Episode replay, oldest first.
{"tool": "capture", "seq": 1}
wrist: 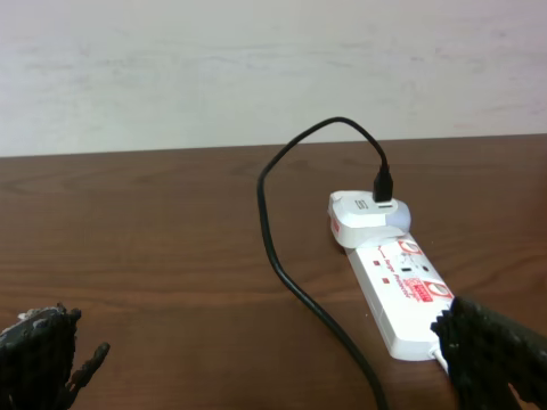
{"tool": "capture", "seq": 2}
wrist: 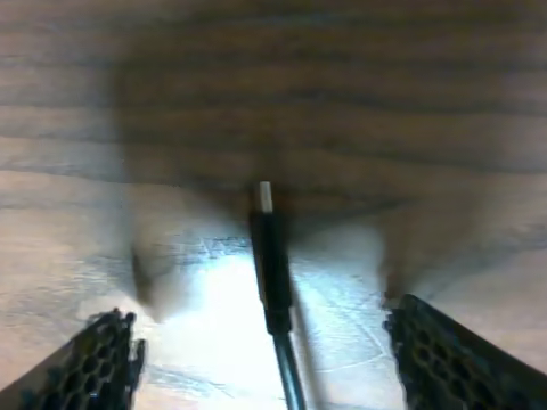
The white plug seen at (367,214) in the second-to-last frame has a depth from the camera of 35 centimetres.
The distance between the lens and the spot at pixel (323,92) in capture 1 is 59 centimetres.
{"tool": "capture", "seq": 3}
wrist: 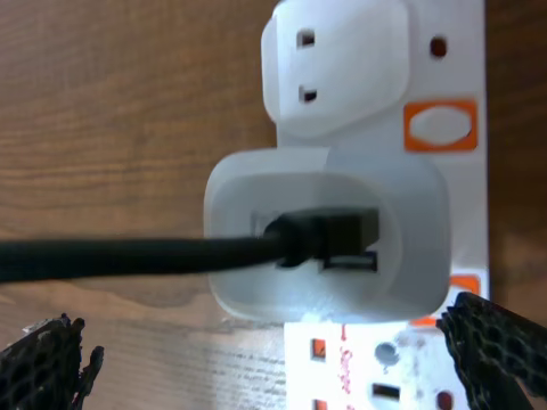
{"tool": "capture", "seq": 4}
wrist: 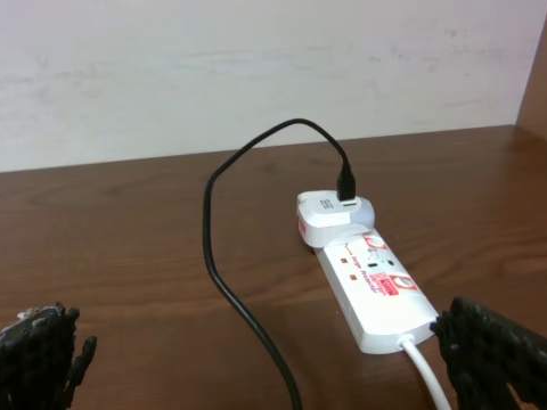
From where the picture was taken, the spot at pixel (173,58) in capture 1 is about 53 centimetres away.
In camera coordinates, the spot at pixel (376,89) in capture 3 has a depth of 12 centimetres.
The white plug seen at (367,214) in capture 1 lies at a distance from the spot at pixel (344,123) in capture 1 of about 31 centimetres.
